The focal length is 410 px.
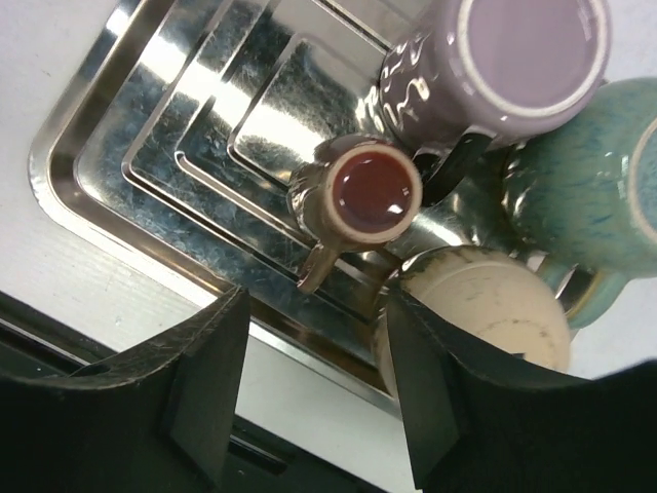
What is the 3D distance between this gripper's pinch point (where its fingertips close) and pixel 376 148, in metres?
0.065

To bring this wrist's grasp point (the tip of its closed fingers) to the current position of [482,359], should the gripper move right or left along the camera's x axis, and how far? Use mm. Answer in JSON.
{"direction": "right", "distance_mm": 34}

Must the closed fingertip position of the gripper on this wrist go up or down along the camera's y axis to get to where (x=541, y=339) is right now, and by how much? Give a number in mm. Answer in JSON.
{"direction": "down", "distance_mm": 24}

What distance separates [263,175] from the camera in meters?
0.246

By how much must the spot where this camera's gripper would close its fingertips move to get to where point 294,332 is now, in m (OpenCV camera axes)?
(-0.018, 0.037, 0.109)

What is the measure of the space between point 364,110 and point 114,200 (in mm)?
160

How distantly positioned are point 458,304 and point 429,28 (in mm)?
123

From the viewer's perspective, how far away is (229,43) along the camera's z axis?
9.26 inches

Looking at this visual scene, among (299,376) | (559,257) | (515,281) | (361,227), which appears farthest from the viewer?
(299,376)

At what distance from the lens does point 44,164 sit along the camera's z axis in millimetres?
226

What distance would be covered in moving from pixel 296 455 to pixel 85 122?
0.246 meters

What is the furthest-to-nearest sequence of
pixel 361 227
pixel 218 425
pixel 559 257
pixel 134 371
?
1. pixel 559 257
2. pixel 361 227
3. pixel 218 425
4. pixel 134 371

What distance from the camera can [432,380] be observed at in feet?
0.292

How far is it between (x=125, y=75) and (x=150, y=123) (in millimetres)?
29

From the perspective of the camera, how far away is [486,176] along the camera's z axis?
0.865ft

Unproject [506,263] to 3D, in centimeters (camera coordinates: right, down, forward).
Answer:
(8.8, 0.9, 19.7)

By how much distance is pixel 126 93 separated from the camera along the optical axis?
231mm

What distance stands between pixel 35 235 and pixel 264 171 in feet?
0.456

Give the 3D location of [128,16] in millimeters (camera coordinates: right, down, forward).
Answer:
(-111, -129, 225)

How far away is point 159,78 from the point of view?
23.3 cm

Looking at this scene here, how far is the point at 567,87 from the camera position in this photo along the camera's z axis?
174mm

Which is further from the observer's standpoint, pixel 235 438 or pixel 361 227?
pixel 235 438

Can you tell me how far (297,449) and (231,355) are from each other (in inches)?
7.32

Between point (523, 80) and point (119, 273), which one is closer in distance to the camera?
point (523, 80)

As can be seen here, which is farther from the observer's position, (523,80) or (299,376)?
(299,376)

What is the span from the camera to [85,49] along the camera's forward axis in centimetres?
22.7

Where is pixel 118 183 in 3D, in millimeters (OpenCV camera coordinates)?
(-122, -36, 236)
